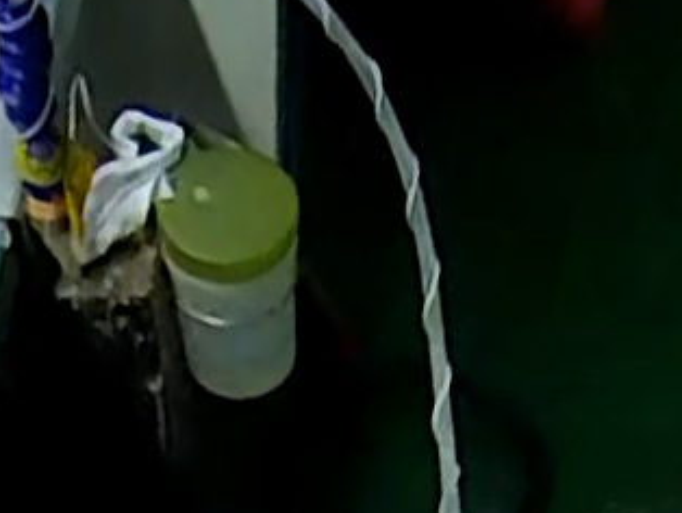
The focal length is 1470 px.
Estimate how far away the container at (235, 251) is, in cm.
85.4
